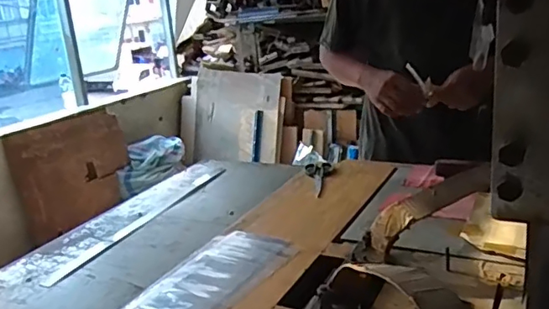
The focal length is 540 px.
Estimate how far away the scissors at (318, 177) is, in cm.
130.7
